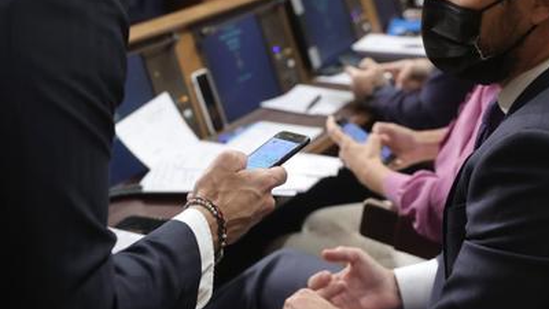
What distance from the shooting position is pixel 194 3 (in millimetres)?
3813

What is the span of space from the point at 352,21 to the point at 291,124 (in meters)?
0.62

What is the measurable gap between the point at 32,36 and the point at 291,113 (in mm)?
1263

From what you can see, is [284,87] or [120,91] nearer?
[120,91]

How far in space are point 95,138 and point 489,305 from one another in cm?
33

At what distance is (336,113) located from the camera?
1.94 m

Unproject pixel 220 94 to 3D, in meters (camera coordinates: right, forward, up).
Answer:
(-0.09, 1.88, 0.10)

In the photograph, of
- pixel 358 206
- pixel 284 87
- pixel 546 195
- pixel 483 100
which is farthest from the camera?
pixel 284 87

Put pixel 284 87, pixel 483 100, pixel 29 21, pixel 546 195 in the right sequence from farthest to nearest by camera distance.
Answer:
pixel 284 87 > pixel 483 100 > pixel 546 195 > pixel 29 21

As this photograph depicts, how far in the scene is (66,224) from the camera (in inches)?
27.9

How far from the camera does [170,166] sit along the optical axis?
1.57 metres

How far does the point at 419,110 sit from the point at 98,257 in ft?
3.89

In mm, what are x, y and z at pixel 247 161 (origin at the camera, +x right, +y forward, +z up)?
(-24, 977, -6)

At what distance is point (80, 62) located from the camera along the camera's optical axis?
27.6 inches

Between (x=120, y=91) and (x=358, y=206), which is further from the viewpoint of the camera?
(x=358, y=206)

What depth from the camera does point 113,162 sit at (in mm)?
1550

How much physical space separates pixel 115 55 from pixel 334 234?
3.05ft

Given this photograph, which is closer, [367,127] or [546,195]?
[546,195]

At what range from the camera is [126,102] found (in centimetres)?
164

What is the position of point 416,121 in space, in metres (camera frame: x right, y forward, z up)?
(0.24, 1.87, 0.06)

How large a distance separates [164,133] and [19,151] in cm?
95

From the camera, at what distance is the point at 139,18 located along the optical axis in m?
3.47

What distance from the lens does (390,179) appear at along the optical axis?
152 centimetres
